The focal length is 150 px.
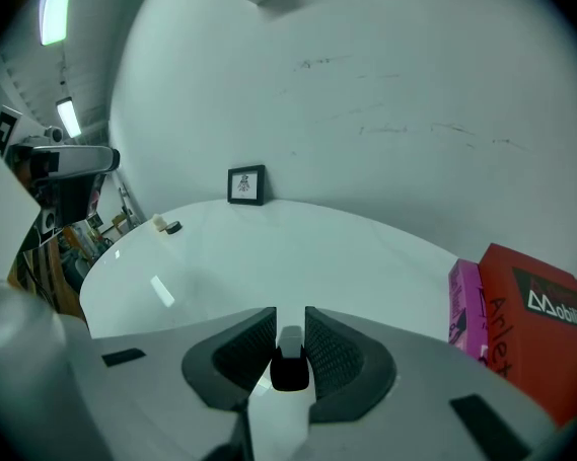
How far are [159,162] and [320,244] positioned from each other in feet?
3.67

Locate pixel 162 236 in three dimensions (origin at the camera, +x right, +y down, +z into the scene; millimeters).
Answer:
(-387, 16, 394)

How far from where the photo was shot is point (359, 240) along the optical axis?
24.3cm

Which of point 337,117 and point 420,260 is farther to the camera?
point 337,117

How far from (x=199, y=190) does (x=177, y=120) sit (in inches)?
13.24

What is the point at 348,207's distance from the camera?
34.9cm

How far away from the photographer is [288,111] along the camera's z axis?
299mm

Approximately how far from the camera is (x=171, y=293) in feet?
0.68

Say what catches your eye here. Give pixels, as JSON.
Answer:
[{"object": "small black-and-white tube", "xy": [289, 361]}]

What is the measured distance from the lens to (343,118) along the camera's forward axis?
255 mm

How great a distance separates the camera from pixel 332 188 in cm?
34.7

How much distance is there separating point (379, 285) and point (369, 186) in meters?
0.22

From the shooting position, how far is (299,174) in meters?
0.37

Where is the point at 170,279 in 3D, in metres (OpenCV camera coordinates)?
(-0.218, 0.089, 0.235)

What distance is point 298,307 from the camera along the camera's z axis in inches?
6.47

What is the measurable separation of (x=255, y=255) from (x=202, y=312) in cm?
12.0

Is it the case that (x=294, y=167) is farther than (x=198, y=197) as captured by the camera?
No

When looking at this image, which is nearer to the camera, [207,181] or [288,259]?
[288,259]
